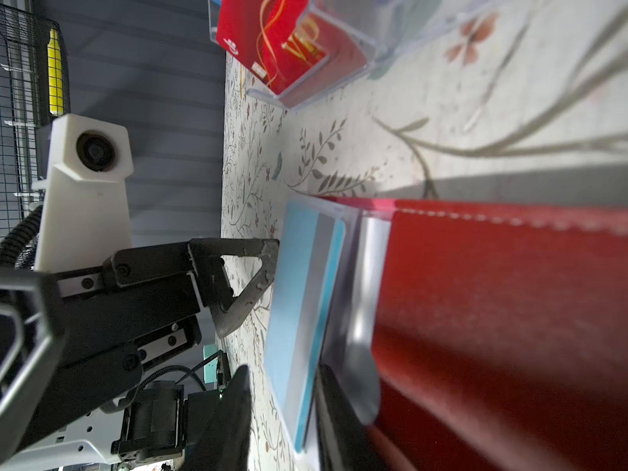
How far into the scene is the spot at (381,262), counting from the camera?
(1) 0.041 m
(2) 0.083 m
2
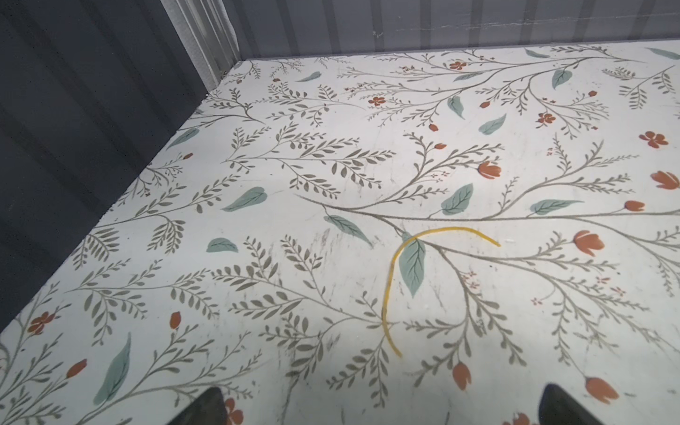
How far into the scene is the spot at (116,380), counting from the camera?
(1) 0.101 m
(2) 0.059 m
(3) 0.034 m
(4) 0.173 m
4
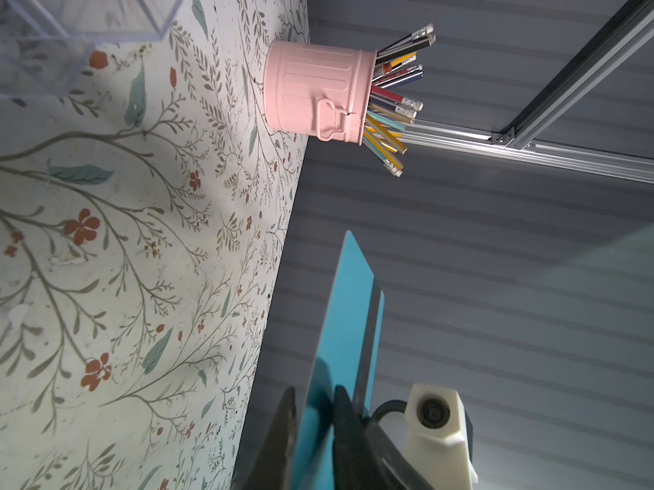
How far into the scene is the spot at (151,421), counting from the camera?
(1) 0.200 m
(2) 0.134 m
1
